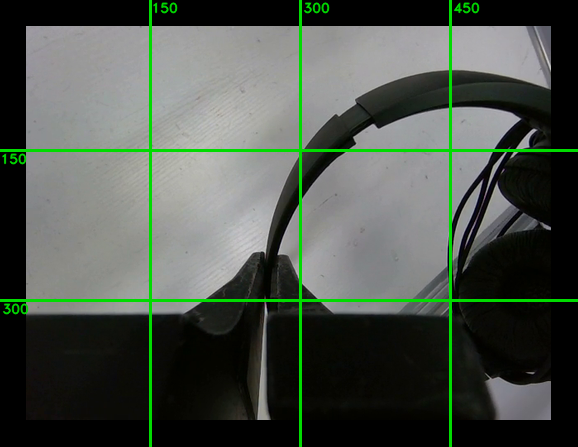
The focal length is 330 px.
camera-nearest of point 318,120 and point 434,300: Point 318,120.
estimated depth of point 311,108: 312 mm.
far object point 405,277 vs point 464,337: Point 405,277.
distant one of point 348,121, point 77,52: Point 77,52.
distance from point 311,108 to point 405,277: 209 mm.
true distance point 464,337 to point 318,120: 303 mm.
